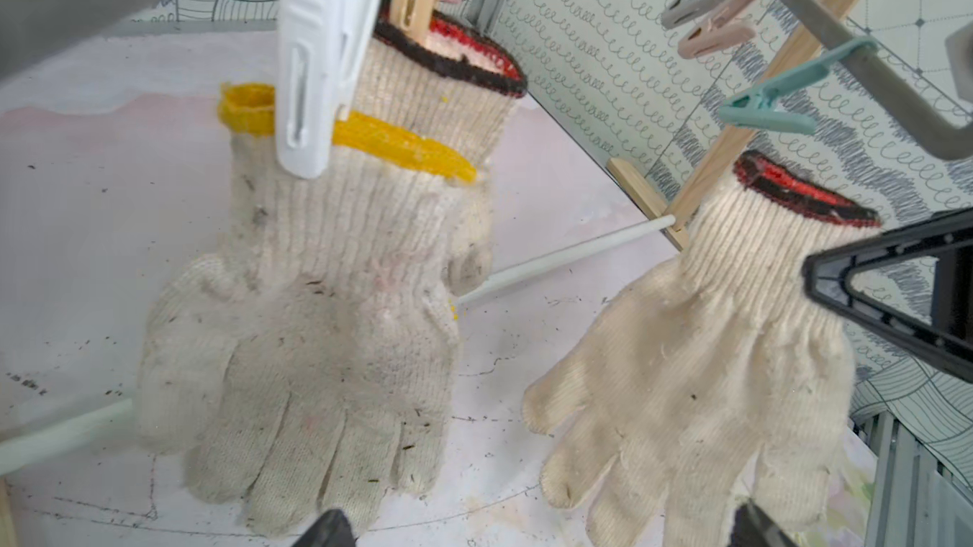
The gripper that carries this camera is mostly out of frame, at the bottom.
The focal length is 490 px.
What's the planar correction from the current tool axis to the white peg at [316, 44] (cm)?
Go 5.3 centimeters to the left and 7.9 centimeters up.
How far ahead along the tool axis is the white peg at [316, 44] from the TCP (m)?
Estimated 0.062 meters.
